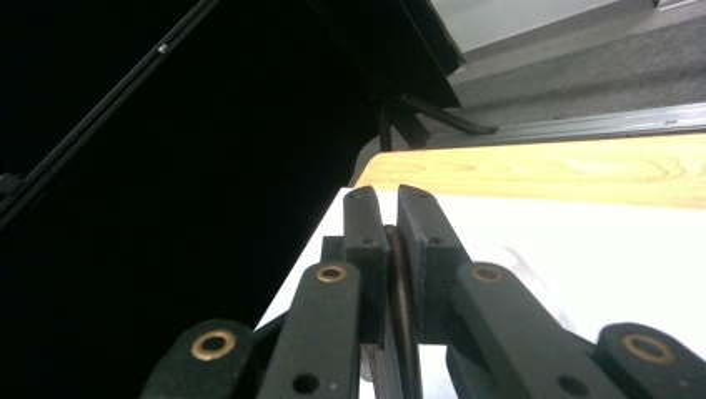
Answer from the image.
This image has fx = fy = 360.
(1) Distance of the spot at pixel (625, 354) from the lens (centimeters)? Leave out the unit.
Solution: 5.4
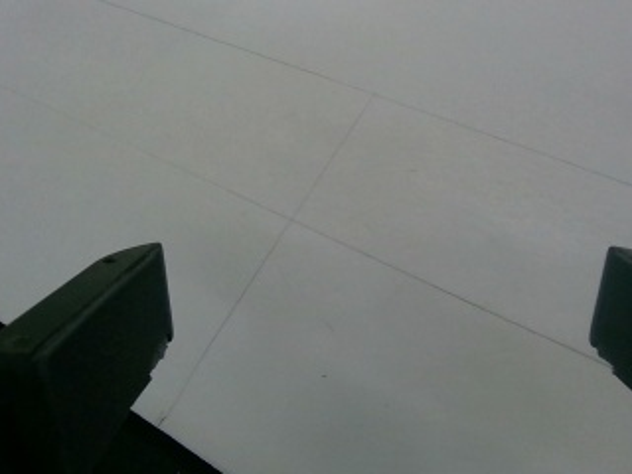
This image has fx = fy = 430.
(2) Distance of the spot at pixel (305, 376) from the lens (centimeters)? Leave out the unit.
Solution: 18.2
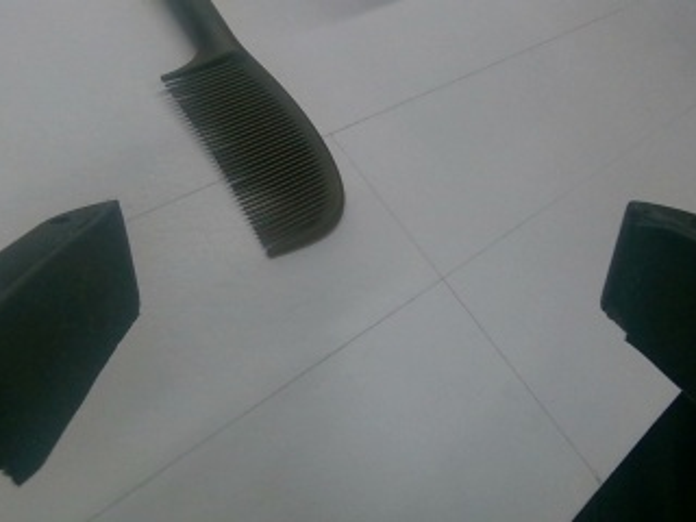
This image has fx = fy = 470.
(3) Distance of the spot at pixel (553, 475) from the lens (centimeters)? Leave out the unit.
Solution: 19.5
